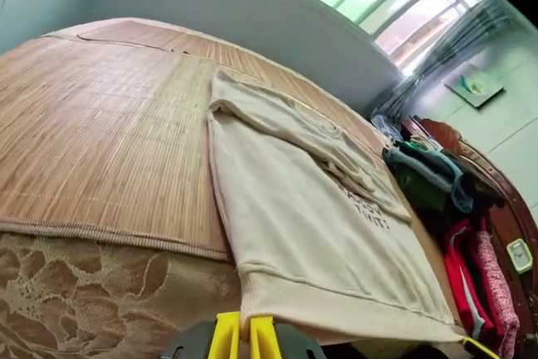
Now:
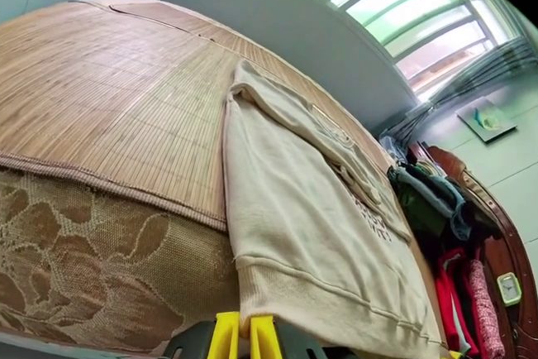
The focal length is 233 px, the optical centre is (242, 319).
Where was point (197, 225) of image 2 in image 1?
[193, 258]
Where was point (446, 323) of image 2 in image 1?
[458, 299]
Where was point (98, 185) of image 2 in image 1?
[103, 238]
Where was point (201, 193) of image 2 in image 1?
[192, 226]
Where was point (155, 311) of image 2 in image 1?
[168, 335]
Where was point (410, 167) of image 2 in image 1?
[404, 145]
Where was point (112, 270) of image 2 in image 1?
[127, 307]
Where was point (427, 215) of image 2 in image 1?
[427, 192]
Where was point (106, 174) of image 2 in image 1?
[107, 225]
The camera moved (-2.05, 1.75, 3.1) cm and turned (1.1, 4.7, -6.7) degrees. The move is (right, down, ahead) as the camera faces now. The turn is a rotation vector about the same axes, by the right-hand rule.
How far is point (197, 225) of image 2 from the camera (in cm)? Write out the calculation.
In image 1: (193, 258)
Lens distortion: too large to triangulate
Depth by eye ≈ 18.7 cm
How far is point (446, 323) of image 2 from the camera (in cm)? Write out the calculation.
In image 1: (458, 299)
Lens distortion: too large to triangulate
Depth by eye ≈ 70.9 cm
